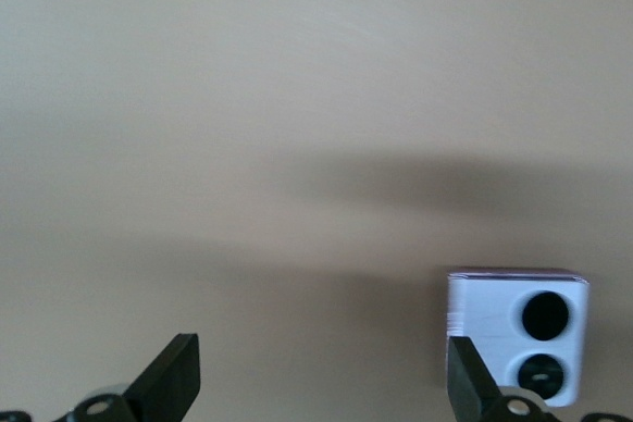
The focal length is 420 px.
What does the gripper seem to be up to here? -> It seems to be approaching the pale squarish object, perhaps to pick it up, though the photo alone doesn't confirm that.
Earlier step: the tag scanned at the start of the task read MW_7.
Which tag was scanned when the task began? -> The tag scanned at the start was MW_7.
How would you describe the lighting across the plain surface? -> The lighting is dim and uneven, with soft blurry shadows across the surface.
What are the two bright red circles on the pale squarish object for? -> The circles are black, not red.
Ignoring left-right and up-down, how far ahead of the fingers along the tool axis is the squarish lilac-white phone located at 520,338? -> 8.2 centimetres ahead.
